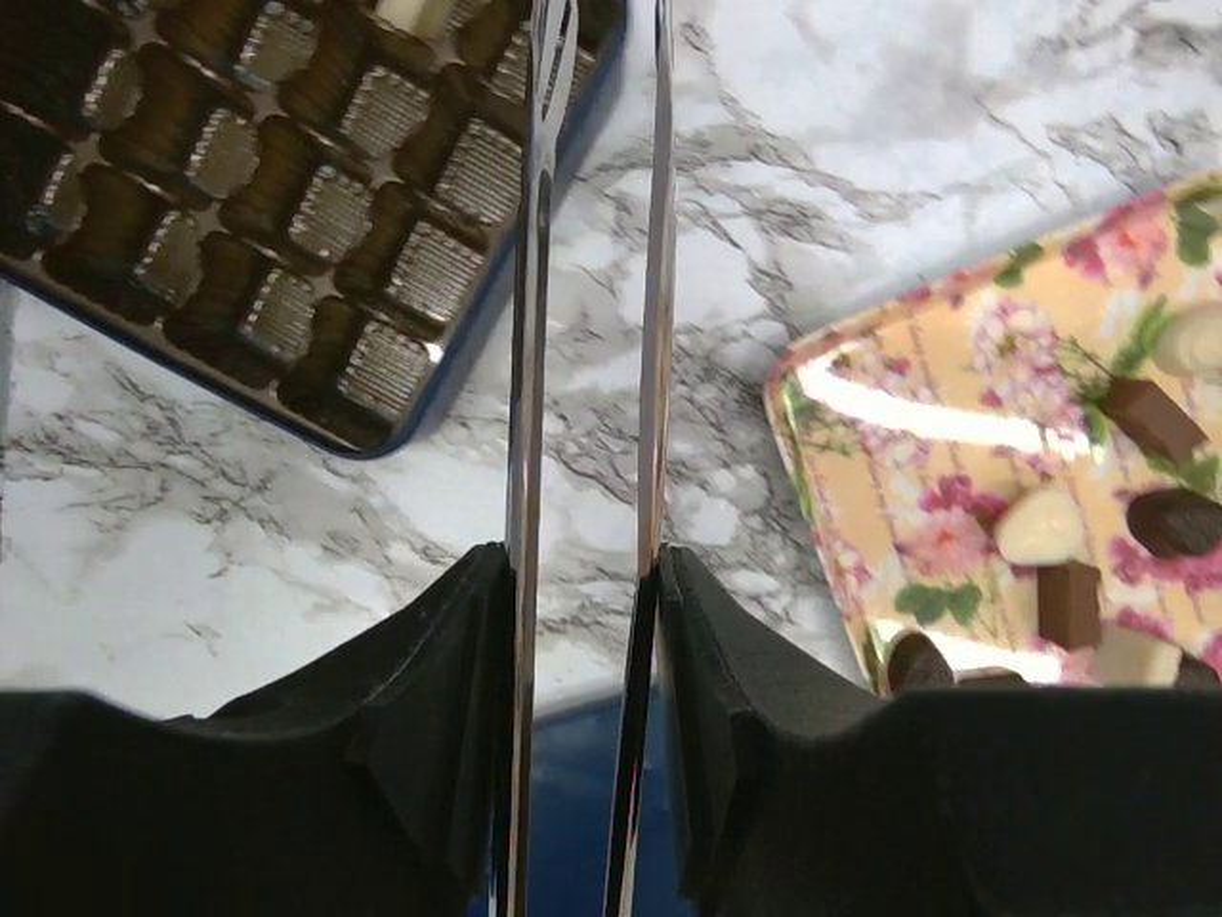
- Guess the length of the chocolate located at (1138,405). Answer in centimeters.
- 4.0 cm.
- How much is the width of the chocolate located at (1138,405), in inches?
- 0.8 in.
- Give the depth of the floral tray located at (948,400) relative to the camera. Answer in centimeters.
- 30.8 cm.
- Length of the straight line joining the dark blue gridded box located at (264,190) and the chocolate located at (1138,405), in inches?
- 13.3 in.
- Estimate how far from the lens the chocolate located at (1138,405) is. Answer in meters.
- 0.291 m.
